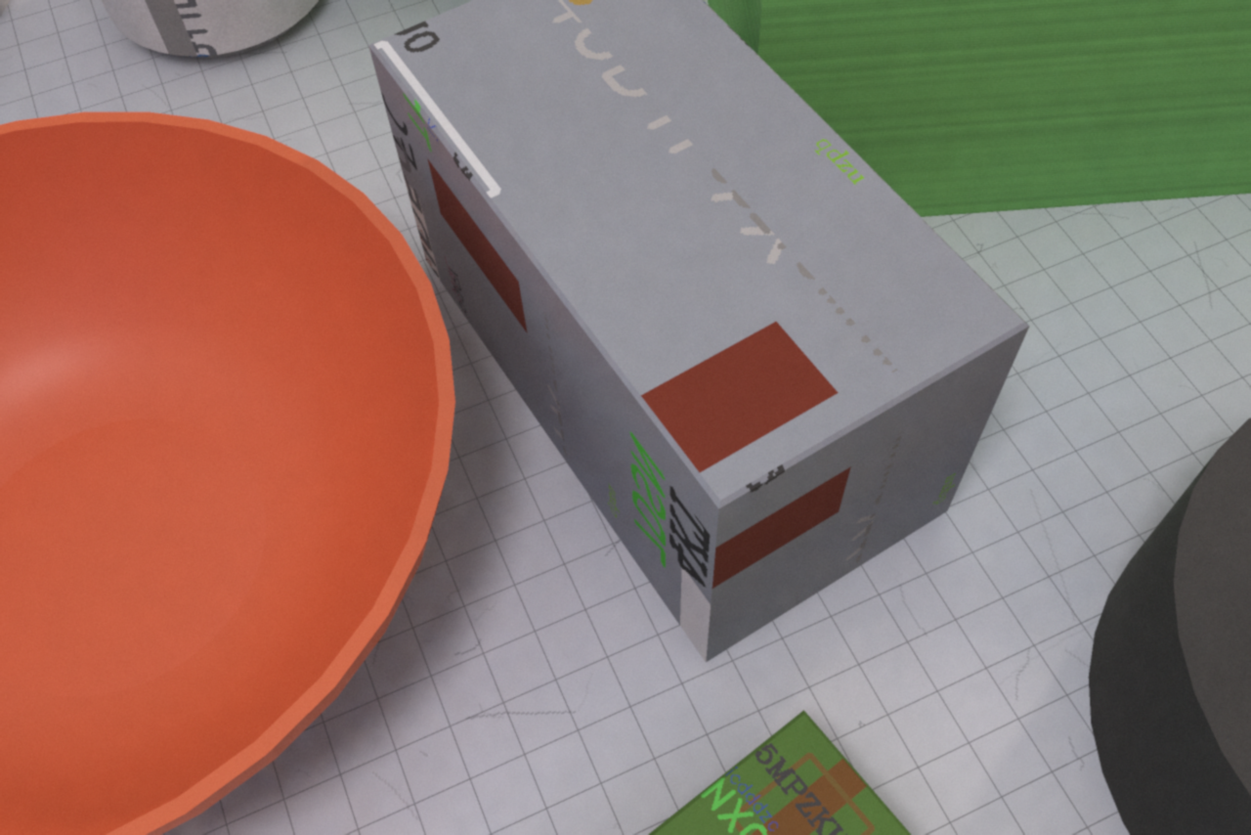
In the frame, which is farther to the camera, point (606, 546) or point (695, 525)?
point (606, 546)

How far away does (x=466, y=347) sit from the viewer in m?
0.292

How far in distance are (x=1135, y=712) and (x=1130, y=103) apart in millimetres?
143

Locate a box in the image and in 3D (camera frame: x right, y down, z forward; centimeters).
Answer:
[695, 292], at (1.2, -2.2, 21.0)

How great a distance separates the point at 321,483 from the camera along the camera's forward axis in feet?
0.870

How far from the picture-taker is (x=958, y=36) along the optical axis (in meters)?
0.259

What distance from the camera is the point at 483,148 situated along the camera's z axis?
0.229m

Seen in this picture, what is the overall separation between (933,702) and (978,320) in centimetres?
8.4

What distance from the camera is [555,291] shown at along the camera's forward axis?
0.212m

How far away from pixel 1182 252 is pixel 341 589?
219mm

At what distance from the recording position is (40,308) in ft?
0.916

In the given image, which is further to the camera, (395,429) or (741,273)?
(395,429)

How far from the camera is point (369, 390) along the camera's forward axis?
0.260m

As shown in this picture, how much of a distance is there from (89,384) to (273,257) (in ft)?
0.182

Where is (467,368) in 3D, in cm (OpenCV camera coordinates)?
(-3.8, -1.2, 28.9)

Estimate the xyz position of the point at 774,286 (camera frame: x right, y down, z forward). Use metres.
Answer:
(0.026, -0.023, 0.210)

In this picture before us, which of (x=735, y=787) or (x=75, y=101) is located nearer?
(x=735, y=787)

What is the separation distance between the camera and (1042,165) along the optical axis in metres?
0.296
